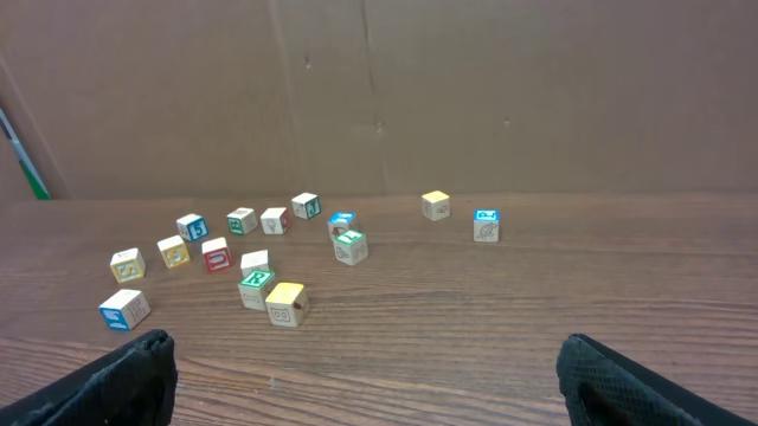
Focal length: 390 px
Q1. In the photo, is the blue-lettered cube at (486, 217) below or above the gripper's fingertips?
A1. above

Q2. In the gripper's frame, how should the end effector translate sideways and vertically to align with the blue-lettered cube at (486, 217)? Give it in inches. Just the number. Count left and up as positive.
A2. [-5.3, -5.2]

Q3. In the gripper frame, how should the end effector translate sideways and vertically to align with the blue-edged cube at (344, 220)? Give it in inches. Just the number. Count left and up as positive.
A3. [1.8, -6.0]

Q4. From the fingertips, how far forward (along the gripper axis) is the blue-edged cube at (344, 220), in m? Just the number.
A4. 0.389

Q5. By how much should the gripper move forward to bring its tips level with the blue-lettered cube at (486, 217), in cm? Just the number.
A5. 35.9

